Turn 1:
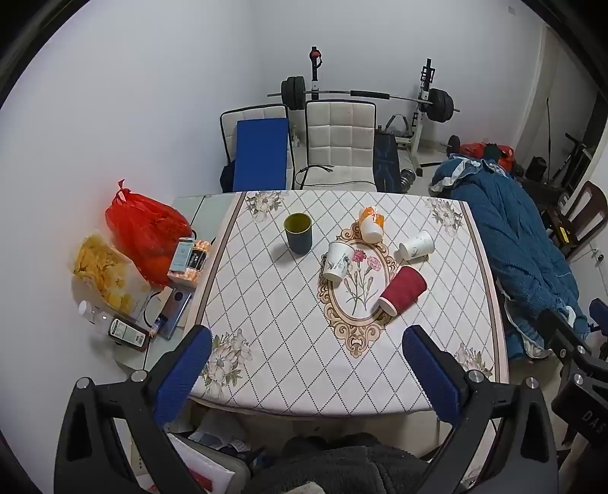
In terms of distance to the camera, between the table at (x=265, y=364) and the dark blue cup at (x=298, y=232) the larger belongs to the dark blue cup.
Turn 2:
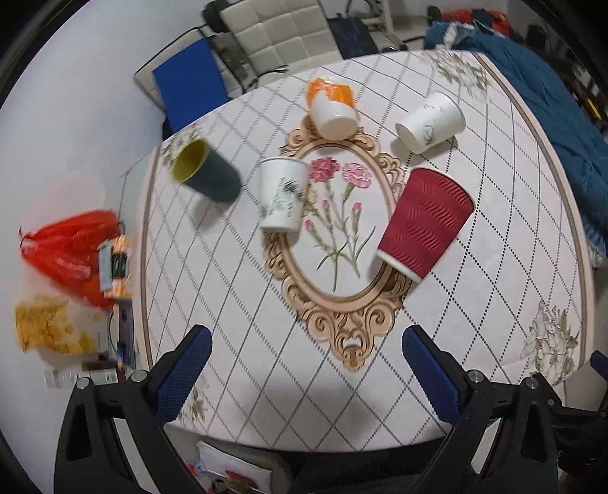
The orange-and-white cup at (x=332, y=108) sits 10.6 inches from the camera.
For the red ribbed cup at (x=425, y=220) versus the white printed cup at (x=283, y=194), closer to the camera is the red ribbed cup.
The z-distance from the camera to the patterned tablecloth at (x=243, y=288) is 13.2 inches.
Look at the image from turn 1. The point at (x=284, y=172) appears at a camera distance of 46.9 inches.
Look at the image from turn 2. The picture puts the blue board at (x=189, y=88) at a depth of 27.4 inches.
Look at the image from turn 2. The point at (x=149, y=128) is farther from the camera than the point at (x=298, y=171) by 20.1 inches.
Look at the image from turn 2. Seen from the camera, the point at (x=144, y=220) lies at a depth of 17.5 inches.
